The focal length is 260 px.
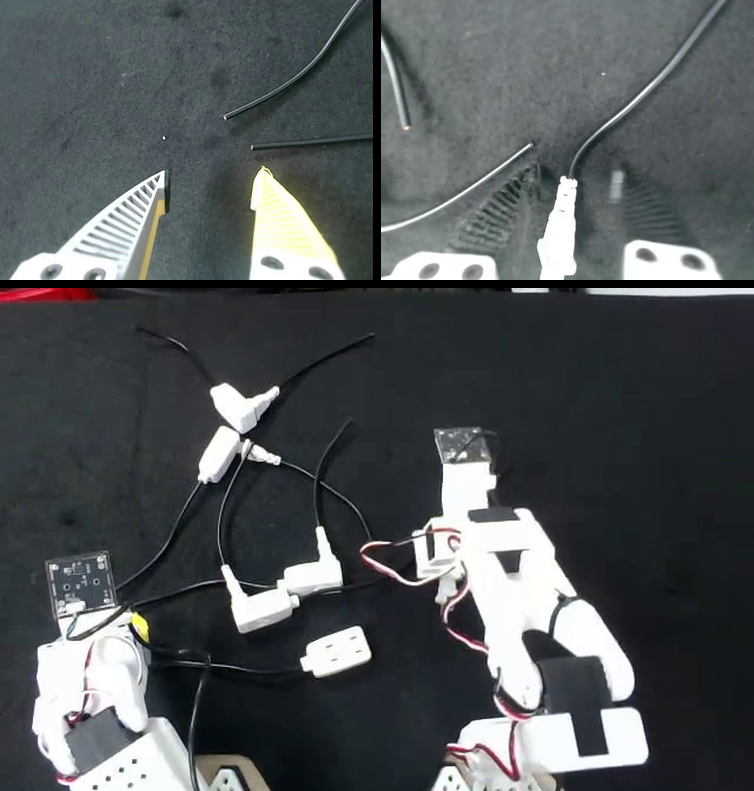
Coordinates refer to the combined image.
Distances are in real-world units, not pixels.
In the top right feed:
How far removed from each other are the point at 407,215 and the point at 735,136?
0.15 meters

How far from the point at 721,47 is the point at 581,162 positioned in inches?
2.82

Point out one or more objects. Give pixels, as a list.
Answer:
- white plug (561, 230)

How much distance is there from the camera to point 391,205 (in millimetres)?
127

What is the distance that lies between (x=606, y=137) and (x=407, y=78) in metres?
0.09

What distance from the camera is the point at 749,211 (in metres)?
0.12

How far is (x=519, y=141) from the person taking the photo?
4.56 inches

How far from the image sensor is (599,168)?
0.386 feet

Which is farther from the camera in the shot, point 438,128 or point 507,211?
point 438,128

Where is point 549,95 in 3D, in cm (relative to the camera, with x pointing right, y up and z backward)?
(-0.6, 1.7, -11.0)

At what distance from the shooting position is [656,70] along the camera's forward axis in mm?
106

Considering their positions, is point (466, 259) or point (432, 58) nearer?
point (466, 259)

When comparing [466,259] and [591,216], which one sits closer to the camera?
[466,259]

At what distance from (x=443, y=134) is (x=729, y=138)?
4.83 inches

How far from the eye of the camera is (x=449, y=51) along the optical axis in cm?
10.8

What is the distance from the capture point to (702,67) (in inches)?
4.12

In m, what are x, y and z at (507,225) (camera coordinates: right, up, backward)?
(-0.019, -0.030, -0.090)

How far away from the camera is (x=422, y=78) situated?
111 millimetres
